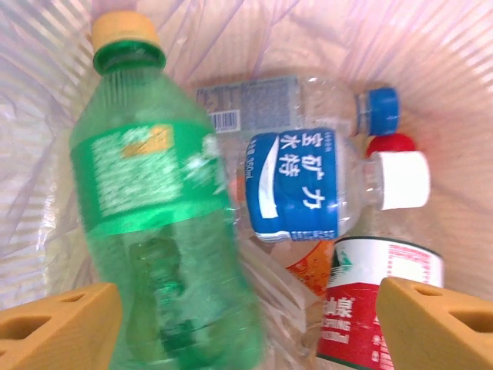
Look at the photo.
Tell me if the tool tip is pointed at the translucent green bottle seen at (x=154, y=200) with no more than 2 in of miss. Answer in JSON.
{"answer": true}

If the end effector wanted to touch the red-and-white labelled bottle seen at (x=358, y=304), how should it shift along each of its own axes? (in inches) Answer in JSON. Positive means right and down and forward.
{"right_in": 2.4, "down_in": 2.2, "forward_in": 1.8}

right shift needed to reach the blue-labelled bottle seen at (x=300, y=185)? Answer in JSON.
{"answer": true}

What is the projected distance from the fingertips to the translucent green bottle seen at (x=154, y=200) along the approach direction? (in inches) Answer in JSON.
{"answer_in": 1.4}

